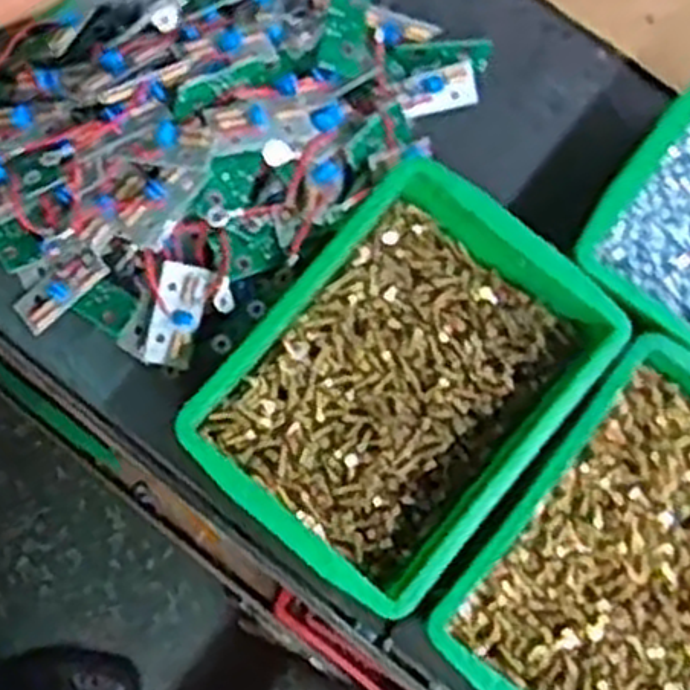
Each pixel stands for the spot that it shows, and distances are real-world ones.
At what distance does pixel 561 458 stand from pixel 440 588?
4.27 inches

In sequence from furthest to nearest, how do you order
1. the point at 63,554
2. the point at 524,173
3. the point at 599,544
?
the point at 63,554
the point at 524,173
the point at 599,544

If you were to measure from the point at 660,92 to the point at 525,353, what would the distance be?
0.733ft

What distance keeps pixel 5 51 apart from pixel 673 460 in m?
0.517

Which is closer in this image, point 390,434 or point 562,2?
point 390,434

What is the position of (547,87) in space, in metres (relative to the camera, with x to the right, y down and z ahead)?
(0.141, -0.183, 0.819)

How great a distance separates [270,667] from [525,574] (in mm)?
793

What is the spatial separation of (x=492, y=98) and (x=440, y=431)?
24.4 cm

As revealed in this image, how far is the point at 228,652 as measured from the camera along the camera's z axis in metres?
1.419

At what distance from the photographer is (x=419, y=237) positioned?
0.763 meters

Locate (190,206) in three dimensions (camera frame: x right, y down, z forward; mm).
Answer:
(-101, -90, 719)

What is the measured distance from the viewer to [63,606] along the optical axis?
1.399 metres

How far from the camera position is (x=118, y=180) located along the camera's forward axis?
71.6 centimetres

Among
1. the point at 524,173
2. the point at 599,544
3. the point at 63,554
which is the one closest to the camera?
the point at 599,544

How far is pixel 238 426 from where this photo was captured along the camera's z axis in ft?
2.338

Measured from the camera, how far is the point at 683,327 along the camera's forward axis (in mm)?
745

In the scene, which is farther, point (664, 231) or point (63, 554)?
point (63, 554)

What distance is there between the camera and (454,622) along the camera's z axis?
696 millimetres

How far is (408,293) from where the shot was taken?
75.9 centimetres

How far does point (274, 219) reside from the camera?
0.726 meters

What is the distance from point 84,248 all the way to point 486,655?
1.170ft

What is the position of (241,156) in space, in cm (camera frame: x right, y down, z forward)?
(-6.8, -12.3, 72.4)

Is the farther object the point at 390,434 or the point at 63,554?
the point at 63,554
